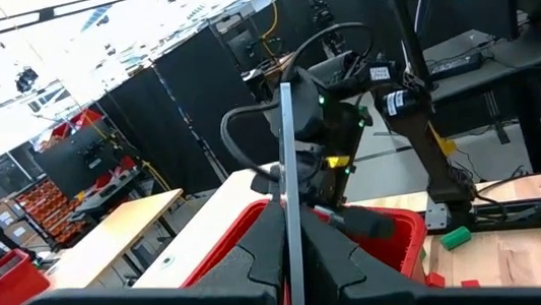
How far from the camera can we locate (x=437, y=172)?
0.714 m

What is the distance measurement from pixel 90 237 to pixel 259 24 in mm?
3593

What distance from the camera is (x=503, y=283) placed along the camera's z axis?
2.110 ft

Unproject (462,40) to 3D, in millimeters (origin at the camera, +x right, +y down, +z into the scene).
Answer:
(835, -489, 1472)

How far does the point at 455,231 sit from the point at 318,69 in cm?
58.4

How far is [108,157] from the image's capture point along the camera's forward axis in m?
2.834

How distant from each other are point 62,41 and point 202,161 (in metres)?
2.438

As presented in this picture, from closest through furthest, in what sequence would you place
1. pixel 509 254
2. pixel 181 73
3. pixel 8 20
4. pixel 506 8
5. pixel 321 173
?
pixel 321 173 < pixel 509 254 < pixel 506 8 < pixel 8 20 < pixel 181 73

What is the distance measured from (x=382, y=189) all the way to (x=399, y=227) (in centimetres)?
205.7

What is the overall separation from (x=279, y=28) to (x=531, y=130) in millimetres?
3586

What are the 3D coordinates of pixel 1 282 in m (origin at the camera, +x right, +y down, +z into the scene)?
(-1.326, 0.638, 1.531)

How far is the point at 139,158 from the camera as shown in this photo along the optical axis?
9.669 ft

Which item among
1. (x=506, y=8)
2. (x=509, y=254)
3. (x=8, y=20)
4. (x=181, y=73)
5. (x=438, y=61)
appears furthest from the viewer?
(x=181, y=73)

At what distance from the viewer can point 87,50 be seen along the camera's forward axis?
4.305 meters

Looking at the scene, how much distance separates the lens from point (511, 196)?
0.813m

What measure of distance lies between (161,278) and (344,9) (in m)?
2.304

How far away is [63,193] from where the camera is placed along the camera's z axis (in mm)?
2573

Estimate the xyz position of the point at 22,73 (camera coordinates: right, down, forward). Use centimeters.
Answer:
(-336.7, -107.0, 430.8)

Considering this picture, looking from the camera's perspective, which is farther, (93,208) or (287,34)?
(287,34)

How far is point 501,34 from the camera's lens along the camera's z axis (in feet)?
3.549

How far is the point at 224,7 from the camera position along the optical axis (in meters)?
4.662

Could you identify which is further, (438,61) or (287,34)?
(287,34)

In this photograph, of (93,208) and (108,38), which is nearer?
(93,208)
